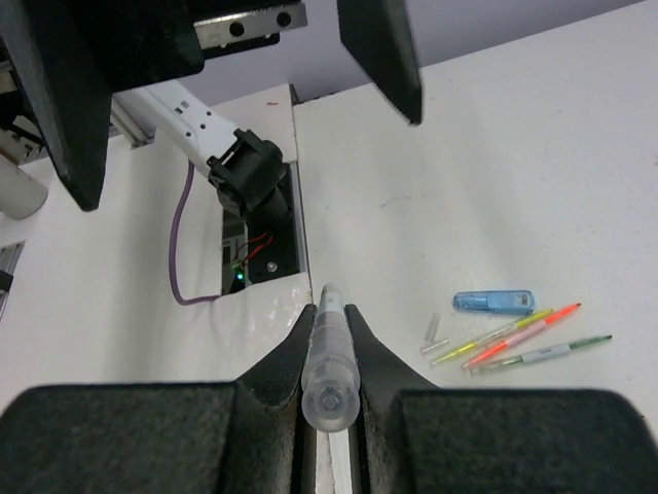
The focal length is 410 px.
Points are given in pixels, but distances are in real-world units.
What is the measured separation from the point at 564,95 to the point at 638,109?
0.310ft

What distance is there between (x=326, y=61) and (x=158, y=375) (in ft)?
1.864

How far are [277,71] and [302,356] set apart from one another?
28.14 inches

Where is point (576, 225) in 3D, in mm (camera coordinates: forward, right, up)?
(480, 286, 33)

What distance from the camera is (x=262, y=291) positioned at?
53.2 centimetres

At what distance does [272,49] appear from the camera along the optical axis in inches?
26.70

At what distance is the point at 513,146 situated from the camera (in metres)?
0.559

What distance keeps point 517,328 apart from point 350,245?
0.228 metres

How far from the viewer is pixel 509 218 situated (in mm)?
506

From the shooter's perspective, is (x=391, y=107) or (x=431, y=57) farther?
(x=431, y=57)

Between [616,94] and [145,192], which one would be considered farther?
[145,192]

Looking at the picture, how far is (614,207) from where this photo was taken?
480 mm

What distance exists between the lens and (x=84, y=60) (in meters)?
0.127

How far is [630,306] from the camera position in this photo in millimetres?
422

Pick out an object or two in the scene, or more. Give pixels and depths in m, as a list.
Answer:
- blue capsule (495, 302): 0.446 m
- translucent white pen (331, 362): 0.087 m

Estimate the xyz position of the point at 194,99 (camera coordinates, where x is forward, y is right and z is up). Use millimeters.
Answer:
(444, -157, 170)

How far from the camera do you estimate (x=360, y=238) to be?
54.6cm

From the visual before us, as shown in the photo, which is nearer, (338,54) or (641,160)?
(641,160)
